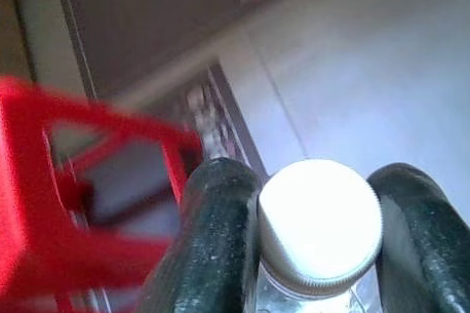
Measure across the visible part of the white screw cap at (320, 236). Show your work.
Actual span ≈ 2.8 cm
Opposite edges: (320, 159), (320, 295)
Span in the image = 295 − 159 = 136 px
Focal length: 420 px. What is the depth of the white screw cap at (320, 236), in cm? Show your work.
Distance = focal length × actual span ÷ span in the image = 420 × 2.8 ÷ 136 = 8.6 cm
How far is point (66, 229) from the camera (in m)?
0.528
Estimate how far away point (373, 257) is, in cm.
8.0
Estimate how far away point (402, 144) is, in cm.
78.5
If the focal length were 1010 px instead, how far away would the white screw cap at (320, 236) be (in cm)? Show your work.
Distance = focal length × actual span ÷ span in the image = 1010 × 2.8 ÷ 136 = 20.8 cm
